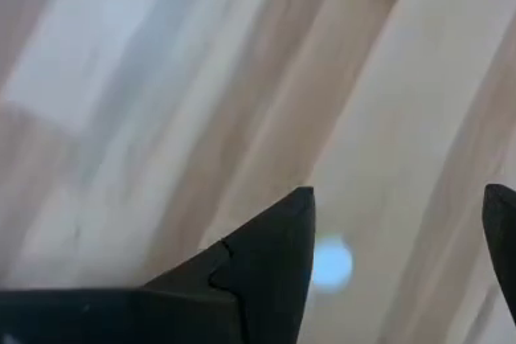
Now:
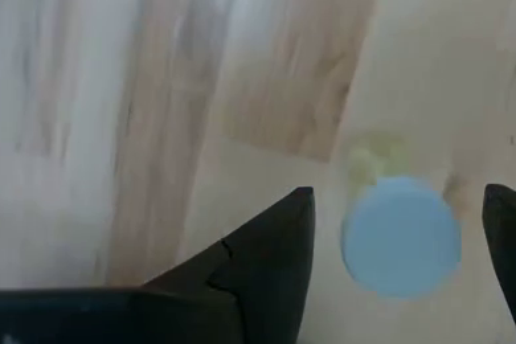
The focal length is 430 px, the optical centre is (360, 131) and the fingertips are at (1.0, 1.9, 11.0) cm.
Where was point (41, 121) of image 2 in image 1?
[131, 180]
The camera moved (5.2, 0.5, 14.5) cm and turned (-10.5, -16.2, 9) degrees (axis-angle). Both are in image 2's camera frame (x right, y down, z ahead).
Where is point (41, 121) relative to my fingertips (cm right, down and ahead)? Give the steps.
Match in image 1: (131, 180)
Lens distortion: small
Without the rotation = (131, 180) rotated by (10.5, 16.2, -9) degrees = (274, 122)
Shift in x = 274 - 41 = 233 px
Pixels from centre = 274 - 360 = -86 px
Depth = (focal length * move right - pixels from centre * move ahead) / shift = (430 * 5.2 - (-86) * 14.5) / 233 = (2236 - (-1247)) / 233 = 3483 / 233 = 14.9 cm
Right of the camera ≈ -11.2 cm
Down from the camera ≈ -0.4 cm
From the fingertips = (right, down, depth) - fingertips = (-11.2, -0.4, 14.9) - (1.0, 1.9, 11.0) = (-12.2, -2.3, 3.9) cm
If I closed now, would that point be between the fingertips? no
